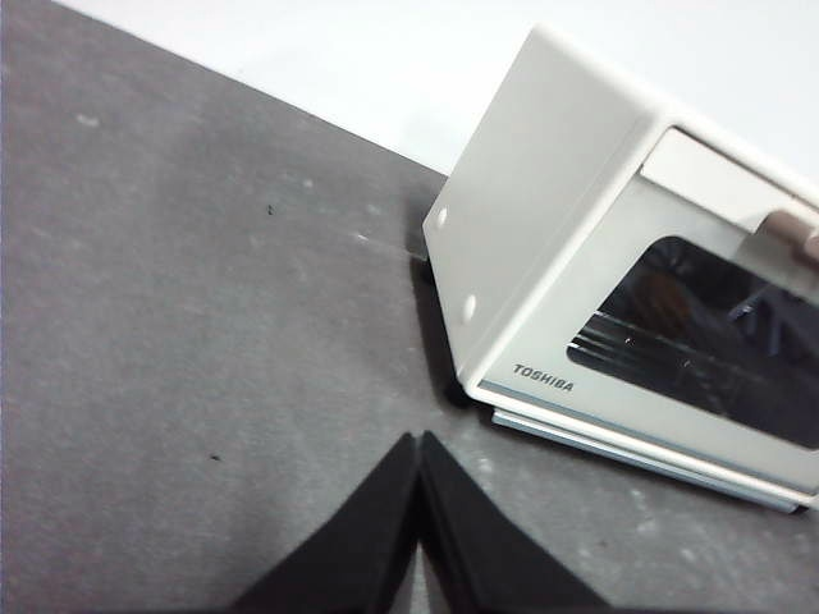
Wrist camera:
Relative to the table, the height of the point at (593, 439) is 0.8 inches.
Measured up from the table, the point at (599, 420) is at 1.5 inches.
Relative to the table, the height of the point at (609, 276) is 5.0 inches.
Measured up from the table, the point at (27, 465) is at 0.0 inches.
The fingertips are 5.1 inches off the table.
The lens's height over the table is 8.2 inches.
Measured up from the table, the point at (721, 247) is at 6.4 inches.
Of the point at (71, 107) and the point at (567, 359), the point at (567, 359) is higher.
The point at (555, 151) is 6.2 inches above the table.
